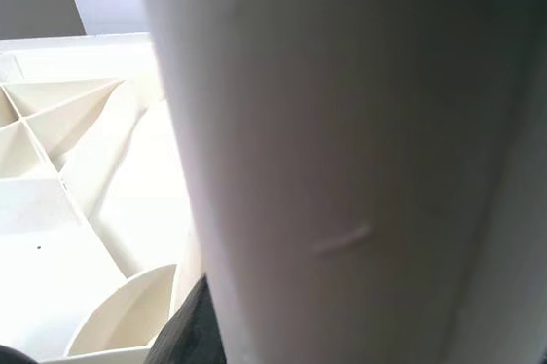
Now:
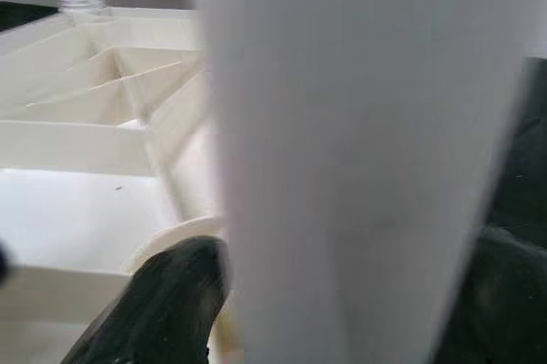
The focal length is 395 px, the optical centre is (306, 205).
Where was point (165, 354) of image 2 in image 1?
on the gripper
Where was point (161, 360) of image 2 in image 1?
on the gripper
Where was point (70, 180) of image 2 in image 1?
out of view
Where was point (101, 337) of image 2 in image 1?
on the gripper
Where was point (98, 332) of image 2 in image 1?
on the gripper
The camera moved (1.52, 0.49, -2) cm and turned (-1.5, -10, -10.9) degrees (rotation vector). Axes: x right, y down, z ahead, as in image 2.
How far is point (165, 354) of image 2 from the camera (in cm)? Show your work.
In image 1: it moves with the camera, so can't triangulate
Depth ≈ 6.3 cm
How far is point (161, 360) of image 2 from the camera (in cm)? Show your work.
In image 1: it moves with the camera, so can't triangulate
Depth ≈ 6.2 cm
